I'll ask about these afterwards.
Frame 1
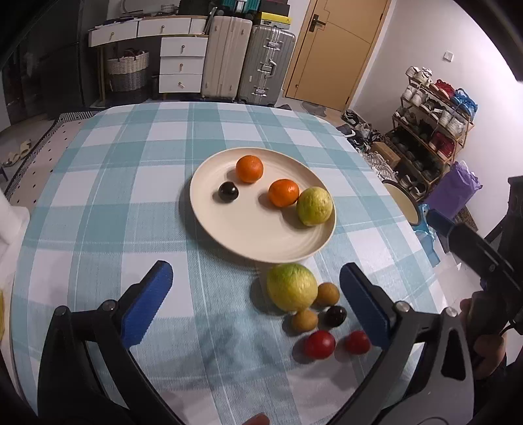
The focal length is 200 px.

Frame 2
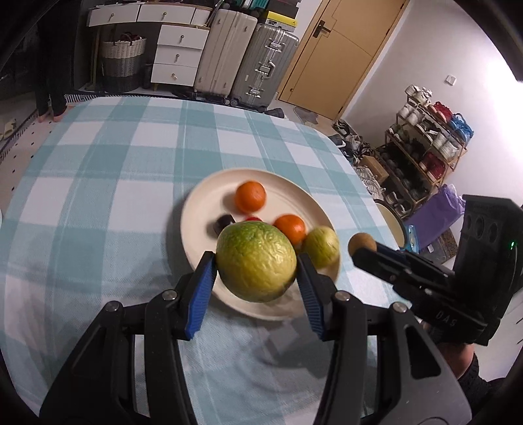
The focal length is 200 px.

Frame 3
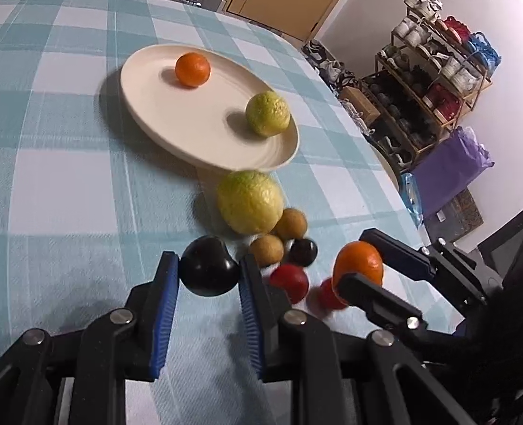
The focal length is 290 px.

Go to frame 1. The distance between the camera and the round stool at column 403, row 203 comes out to 85.4 cm.
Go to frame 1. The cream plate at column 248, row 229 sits 28.2 cm from the camera.
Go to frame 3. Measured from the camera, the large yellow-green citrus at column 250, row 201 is 23.5 cm away.
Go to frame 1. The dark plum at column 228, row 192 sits 29.2 cm from the camera.
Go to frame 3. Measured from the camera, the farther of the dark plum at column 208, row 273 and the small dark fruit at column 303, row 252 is the small dark fruit.
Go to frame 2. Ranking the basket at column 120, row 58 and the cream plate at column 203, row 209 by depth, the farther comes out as the basket.
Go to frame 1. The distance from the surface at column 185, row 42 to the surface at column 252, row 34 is 56.3 cm.
